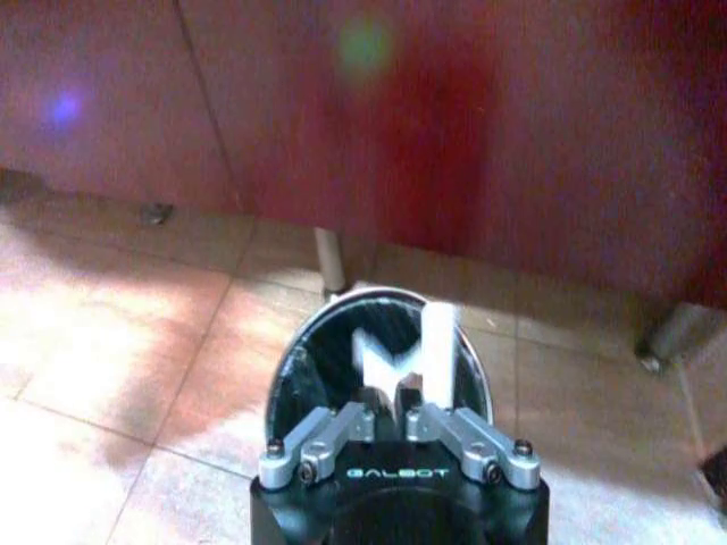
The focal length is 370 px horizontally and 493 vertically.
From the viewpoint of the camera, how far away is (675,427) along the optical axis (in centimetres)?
60.6

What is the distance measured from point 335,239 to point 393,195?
0.186 metres

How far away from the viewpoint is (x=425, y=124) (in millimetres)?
449

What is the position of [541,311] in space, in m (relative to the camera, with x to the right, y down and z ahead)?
(0.345, 0.046, 0.727)

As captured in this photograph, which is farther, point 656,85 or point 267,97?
point 267,97

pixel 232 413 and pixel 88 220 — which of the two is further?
pixel 88 220

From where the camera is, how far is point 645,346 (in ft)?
2.126

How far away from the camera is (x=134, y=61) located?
50.6 centimetres

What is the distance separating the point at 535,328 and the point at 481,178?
1.121 ft

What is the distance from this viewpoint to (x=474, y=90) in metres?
0.409

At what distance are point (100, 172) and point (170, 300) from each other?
23.6cm

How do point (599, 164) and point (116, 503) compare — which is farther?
point (116, 503)

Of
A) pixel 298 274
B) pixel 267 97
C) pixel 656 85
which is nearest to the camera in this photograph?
pixel 656 85

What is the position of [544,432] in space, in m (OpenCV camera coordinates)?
(0.302, 0.193, 0.622)

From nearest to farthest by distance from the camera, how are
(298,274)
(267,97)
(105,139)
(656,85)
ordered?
(656,85), (267,97), (105,139), (298,274)

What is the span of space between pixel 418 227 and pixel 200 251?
1.867 ft

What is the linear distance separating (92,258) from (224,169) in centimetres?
53.5

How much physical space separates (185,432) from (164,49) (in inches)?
18.93

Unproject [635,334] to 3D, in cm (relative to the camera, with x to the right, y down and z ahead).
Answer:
(50.5, 7.6, 68.7)

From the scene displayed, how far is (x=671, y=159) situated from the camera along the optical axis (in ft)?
1.304

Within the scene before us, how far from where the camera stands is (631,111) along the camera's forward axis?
380mm

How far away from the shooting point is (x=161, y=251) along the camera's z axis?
87.8cm

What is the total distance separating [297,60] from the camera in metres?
0.445
